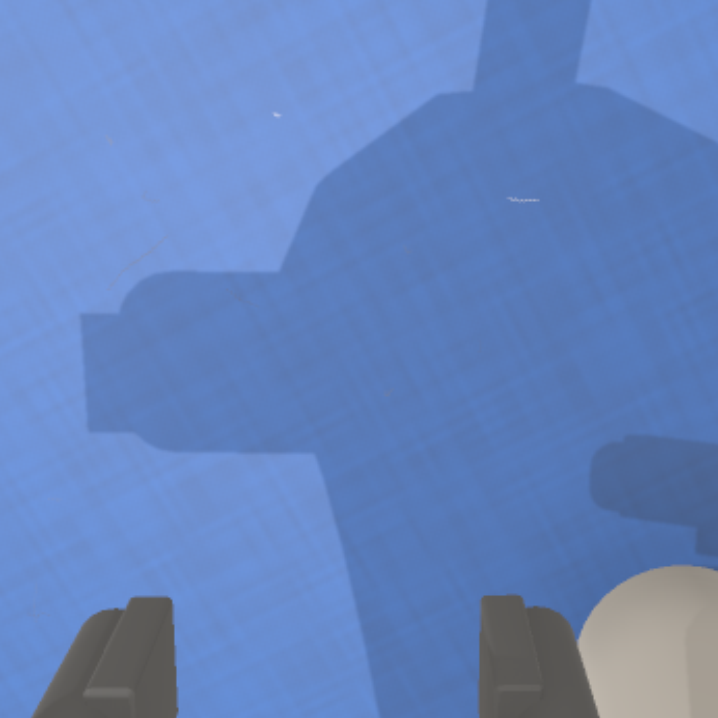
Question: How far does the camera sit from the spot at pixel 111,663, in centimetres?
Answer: 15.2 centimetres

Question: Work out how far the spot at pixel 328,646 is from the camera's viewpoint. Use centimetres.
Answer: 29.3 centimetres

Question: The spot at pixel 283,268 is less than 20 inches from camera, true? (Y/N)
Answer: Y

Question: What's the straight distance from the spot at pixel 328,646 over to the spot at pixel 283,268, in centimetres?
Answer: 9.6 centimetres

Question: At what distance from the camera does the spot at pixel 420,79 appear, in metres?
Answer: 0.258 metres

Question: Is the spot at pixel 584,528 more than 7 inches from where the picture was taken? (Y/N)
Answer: Y

